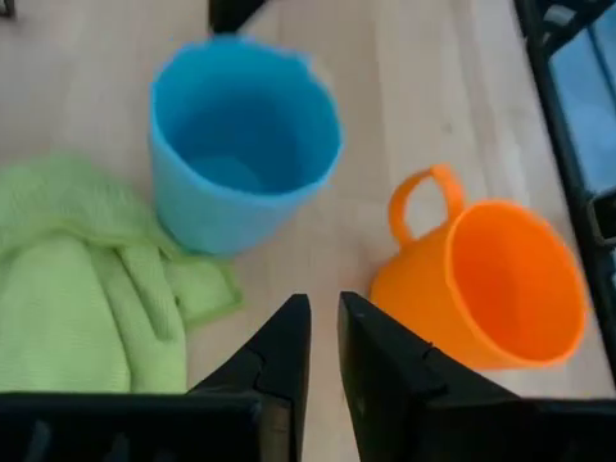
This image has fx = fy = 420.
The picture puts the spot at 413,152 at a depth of 35 cm.
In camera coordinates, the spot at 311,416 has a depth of 24 cm.
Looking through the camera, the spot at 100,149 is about 25 cm away.
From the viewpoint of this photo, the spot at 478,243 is 25 cm away.
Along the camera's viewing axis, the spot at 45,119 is 24 cm out.
